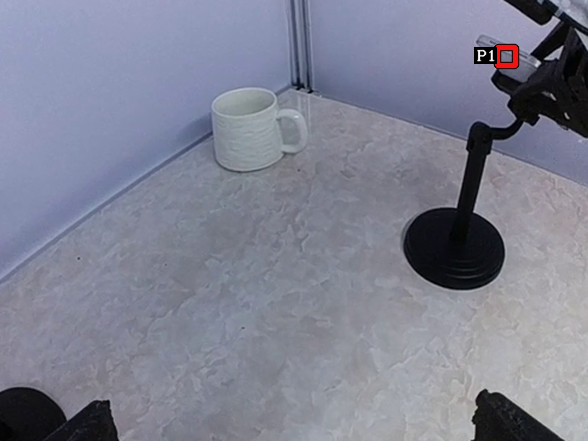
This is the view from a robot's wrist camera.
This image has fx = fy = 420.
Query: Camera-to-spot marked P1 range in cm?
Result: Approximately 29.8 centimetres
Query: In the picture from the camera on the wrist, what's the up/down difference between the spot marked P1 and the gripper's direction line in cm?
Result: 7.4 centimetres up
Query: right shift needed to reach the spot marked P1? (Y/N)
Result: Y
